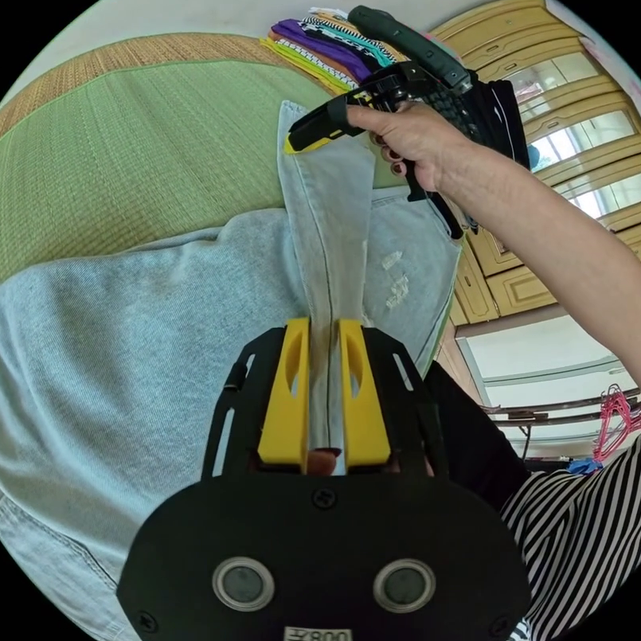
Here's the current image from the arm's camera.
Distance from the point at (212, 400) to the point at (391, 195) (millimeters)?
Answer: About 464 mm, straight-line.
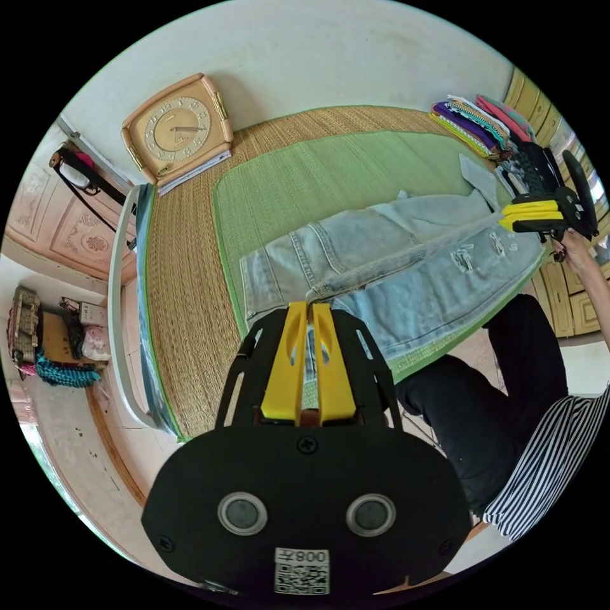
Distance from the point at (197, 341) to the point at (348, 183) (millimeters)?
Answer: About 628 mm, straight-line.
